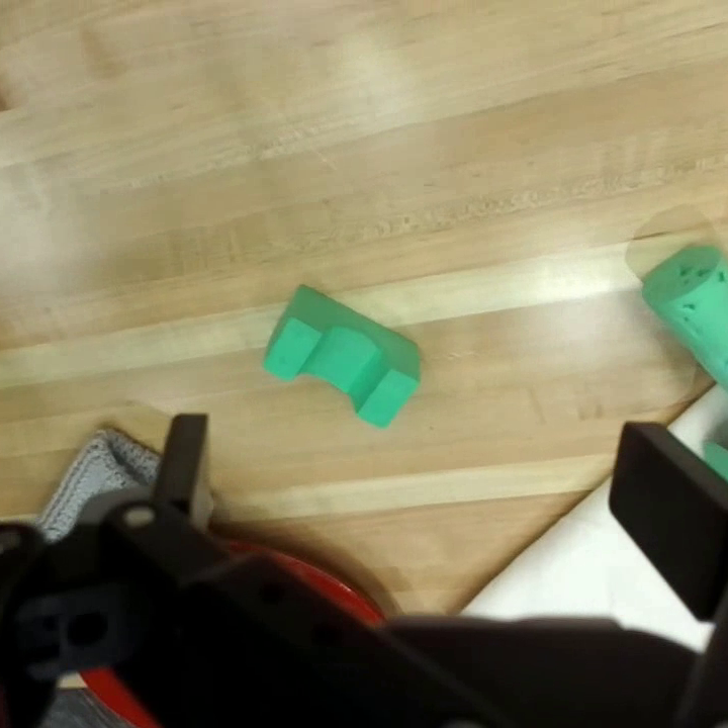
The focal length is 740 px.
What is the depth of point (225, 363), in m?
0.434
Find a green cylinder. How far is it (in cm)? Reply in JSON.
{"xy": [698, 294], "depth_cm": 33.2}
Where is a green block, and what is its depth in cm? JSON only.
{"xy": [330, 345], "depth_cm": 39.0}
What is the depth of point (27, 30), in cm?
34.9
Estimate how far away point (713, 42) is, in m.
0.312
